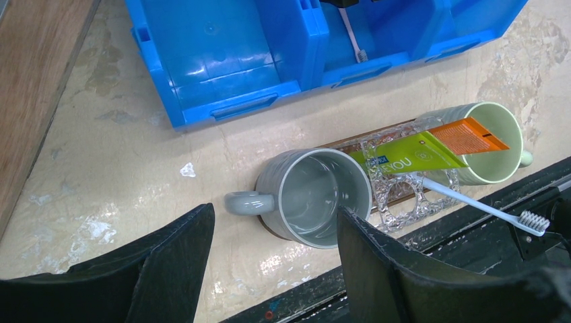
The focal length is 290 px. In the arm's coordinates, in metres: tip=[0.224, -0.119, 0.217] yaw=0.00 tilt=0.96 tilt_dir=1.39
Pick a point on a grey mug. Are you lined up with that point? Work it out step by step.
Grey mug: at (312, 180)
Spot straight below the gripper: (248, 202)
Gap right in the picture ≈ 0.081 m
Gap up in the picture ≈ 0.024 m
Picture right, in the arm's axes = (cos(yaw), sin(yaw)) = (cos(0.00), sin(0.00)) = (1.000, 0.000)
Picture up, in the arm's axes = (-sin(yaw), cos(yaw)) = (0.000, 1.000)
Move = gap right × picture right + gap up × picture up = 0.081 × (1.000, 0.000) + 0.024 × (0.000, 1.000) = (0.081, 0.024) m
New position = tip + move = (0.224, -0.119) + (0.081, 0.024) = (0.305, -0.095) m
Distance to move = √(0.081² + 0.024²) = 0.084 m
Lined up (within 0.02 m)? 0.084 ≥ 0.02, so no
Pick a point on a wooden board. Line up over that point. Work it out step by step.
Wooden board: at (44, 26)
Spot straight below the gripper: (248, 202)
Gap right in the picture ≈ -0.203 m
Gap up in the picture ≈ 0.175 m
Picture right, in the arm's axes = (cos(yaw), sin(yaw)) = (cos(0.00), sin(0.00)) = (1.000, 0.000)
Picture up, in the arm's axes = (-sin(yaw), cos(yaw)) = (0.000, 1.000)
Move = gap right × picture right + gap up × picture up = -0.203 × (1.000, 0.000) + 0.175 × (0.000, 1.000) = (-0.203, 0.175) m
New position = tip + move = (0.224, -0.119) + (-0.203, 0.175) = (0.021, 0.056) m
Distance to move = √((-0.203)² + 0.175²) = 0.268 m
Lined up before moving (within 0.02 m)? 0.268 ≥ 0.02, so no
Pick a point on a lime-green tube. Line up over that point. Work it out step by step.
Lime-green tube: at (415, 153)
Spot straight below the gripper: (248, 202)
Gap right in the picture ≈ 0.131 m
Gap up in the picture ≈ 0.043 m
Picture right, in the arm's axes = (cos(yaw), sin(yaw)) = (cos(0.00), sin(0.00)) = (1.000, 0.000)
Picture up, in the arm's axes = (-sin(yaw), cos(yaw)) = (0.000, 1.000)
Move = gap right × picture right + gap up × picture up = 0.131 × (1.000, 0.000) + 0.043 × (0.000, 1.000) = (0.131, 0.043) m
New position = tip + move = (0.224, -0.119) + (0.131, 0.043) = (0.355, -0.076) m
Distance to move = √(0.131² + 0.043²) = 0.138 m
Lined up before moving (within 0.02 m)? 0.138 ≥ 0.02, so no
